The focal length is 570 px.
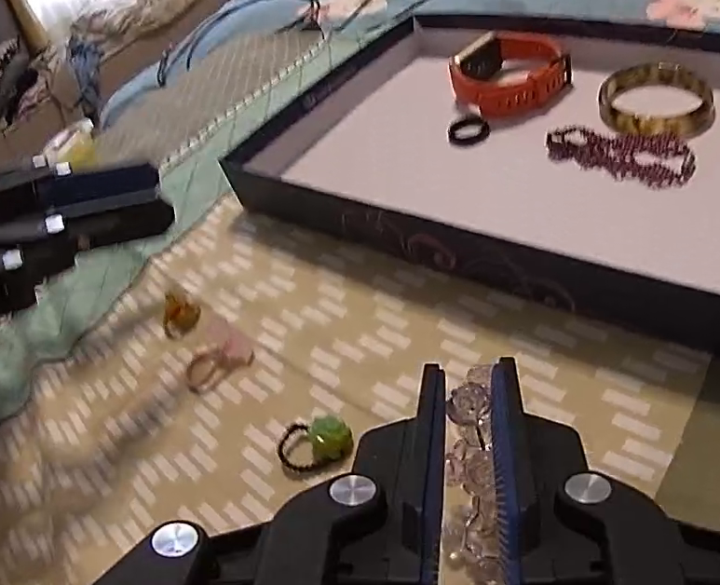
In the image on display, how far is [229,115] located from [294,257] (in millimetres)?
201

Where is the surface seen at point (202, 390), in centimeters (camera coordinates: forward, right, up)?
(23.6, -6.8, -4.2)

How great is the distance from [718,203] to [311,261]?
0.604 ft

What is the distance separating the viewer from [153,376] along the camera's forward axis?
0.825 ft

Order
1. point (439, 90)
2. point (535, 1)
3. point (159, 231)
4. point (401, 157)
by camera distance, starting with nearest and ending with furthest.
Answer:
point (159, 231)
point (401, 157)
point (439, 90)
point (535, 1)

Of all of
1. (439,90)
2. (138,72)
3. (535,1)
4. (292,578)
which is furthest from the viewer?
(138,72)

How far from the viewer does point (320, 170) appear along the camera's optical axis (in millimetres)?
318

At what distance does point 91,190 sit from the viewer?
0.822 ft

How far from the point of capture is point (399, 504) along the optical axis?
81mm

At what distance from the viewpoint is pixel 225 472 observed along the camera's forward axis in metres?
0.203

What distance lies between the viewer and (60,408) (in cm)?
25.2

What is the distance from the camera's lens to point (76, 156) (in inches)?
16.91

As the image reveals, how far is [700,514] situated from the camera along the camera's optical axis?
0.132 meters

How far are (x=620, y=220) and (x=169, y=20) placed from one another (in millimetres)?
2240

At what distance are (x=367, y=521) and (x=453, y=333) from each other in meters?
0.139

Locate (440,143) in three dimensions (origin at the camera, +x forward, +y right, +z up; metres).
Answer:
(0.297, 0.042, 0.079)

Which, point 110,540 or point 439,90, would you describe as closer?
point 110,540

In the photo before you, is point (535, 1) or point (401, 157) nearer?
point (401, 157)

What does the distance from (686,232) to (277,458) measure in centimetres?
18.0

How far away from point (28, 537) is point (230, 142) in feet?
0.928

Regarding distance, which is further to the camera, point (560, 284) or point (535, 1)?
point (535, 1)

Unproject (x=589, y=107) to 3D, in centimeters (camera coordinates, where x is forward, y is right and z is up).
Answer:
(27.5, 12.0, 9.8)

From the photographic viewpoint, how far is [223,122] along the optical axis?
41.6cm
